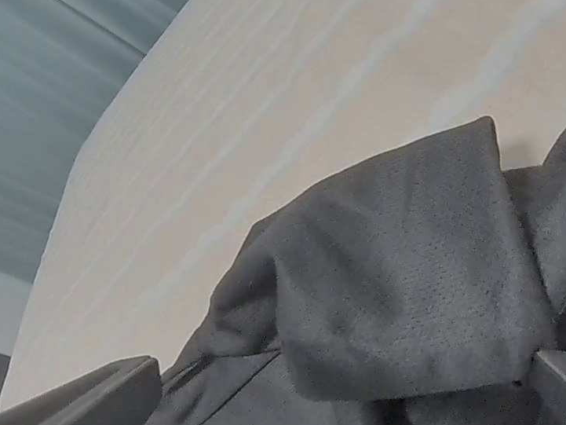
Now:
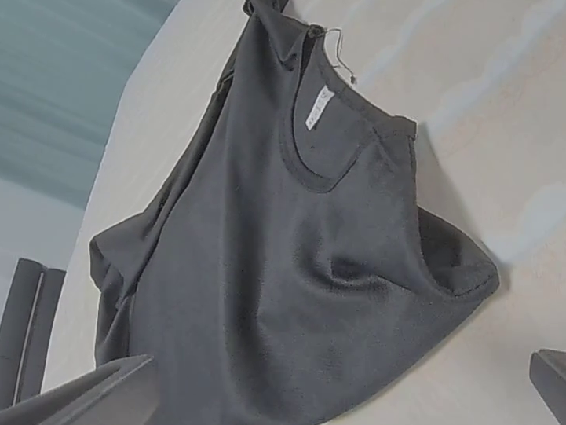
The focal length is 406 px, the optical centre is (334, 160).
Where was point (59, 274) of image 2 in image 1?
[3, 359]
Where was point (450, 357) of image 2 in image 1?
out of view
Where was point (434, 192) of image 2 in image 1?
out of view
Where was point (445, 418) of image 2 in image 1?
out of view
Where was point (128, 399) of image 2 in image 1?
on the gripper
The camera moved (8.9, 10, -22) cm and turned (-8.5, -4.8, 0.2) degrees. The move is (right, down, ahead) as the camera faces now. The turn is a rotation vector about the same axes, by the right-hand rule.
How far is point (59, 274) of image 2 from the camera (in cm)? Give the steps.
In image 1: (3, 359)
Lens distortion: too large to triangulate
Estimated depth ~ 209.1 cm
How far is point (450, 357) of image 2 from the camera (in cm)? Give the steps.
In image 1: out of view, so can't triangulate
Estimated depth ~ 14.7 cm
